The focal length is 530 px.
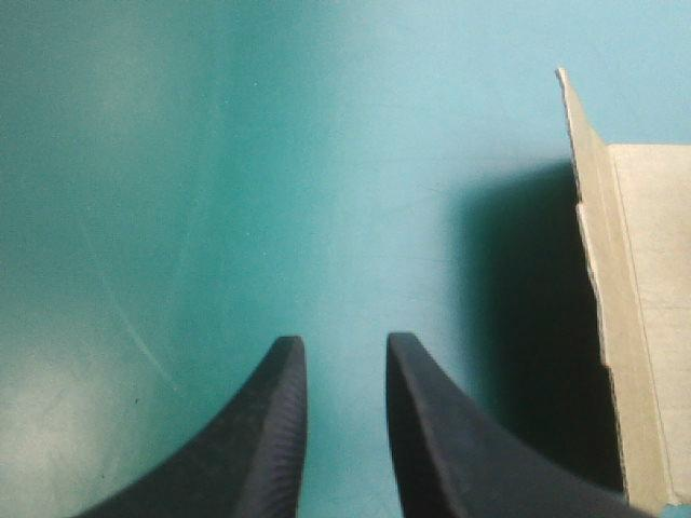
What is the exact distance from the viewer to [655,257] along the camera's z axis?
0.845 feet

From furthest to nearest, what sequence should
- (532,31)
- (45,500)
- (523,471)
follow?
(532,31)
(45,500)
(523,471)

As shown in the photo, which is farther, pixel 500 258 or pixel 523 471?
pixel 500 258

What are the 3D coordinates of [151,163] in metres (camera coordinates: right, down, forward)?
(-0.090, -0.033, 0.256)

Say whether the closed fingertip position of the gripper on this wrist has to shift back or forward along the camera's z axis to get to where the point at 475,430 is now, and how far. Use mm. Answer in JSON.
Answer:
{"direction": "back", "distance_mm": 42}

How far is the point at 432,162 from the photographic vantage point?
0.272 metres

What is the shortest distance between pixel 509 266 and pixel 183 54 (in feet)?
0.640

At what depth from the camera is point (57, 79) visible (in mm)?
262

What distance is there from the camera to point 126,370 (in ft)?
0.753

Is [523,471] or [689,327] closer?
[523,471]

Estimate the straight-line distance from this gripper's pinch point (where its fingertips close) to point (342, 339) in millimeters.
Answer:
124

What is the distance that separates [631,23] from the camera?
311 millimetres

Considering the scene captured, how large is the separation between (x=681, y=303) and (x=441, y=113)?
14.5 centimetres

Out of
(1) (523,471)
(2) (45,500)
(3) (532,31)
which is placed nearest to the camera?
(1) (523,471)

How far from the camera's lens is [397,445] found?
104mm

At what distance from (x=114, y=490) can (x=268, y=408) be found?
6.73 inches

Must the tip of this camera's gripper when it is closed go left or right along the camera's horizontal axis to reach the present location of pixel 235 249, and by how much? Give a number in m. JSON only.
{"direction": "left", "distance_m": 0.051}

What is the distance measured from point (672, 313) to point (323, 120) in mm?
188

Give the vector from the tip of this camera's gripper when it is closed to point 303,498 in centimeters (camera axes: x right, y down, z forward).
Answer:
(-1.7, 7.9, 10.4)

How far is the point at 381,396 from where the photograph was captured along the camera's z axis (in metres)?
0.238

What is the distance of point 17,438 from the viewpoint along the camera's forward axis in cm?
21.8

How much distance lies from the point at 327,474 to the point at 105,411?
9.7cm

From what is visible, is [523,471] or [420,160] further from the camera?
[420,160]

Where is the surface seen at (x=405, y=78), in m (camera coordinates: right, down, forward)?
(0.034, -0.082, 0.284)

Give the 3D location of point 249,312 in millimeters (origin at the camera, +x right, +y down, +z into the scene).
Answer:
(-41, 36, 242)

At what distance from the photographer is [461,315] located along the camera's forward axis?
0.252 metres

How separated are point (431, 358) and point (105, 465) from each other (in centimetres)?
17.8
